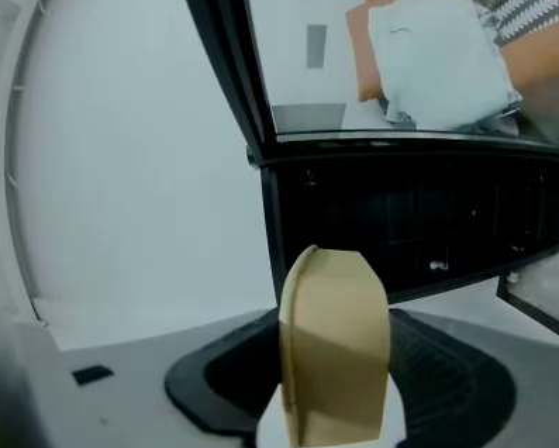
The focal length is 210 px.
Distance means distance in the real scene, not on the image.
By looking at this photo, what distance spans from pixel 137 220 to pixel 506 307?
166.2 centimetres

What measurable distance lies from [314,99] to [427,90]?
323 millimetres

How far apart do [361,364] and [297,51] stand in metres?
0.272

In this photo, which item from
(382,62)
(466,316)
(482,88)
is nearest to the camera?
(482,88)

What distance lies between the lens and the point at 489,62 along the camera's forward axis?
0.734 ft

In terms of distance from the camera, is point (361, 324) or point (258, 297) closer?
point (361, 324)

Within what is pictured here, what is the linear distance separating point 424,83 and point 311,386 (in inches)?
22.55

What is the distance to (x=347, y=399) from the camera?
80mm

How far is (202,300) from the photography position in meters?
0.854

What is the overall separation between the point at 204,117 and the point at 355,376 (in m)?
0.846

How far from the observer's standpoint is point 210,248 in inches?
31.81

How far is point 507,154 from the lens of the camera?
0.302 meters

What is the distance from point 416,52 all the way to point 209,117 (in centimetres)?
68.7

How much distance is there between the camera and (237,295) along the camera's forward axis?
0.829 meters

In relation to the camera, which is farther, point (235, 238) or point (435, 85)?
point (235, 238)

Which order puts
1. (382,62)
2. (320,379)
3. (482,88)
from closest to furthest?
(320,379), (482,88), (382,62)

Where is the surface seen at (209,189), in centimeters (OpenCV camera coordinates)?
(-25.5, -12.0, 77.1)

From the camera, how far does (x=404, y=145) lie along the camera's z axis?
1.070 feet

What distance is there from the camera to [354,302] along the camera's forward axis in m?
0.088

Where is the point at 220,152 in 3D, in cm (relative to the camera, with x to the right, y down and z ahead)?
(-21.5, -24.7, 74.4)

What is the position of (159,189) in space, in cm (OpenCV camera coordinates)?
(-45.8, -12.3, 79.2)

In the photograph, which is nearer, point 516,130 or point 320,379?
point 320,379

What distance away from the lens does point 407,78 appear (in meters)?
0.385
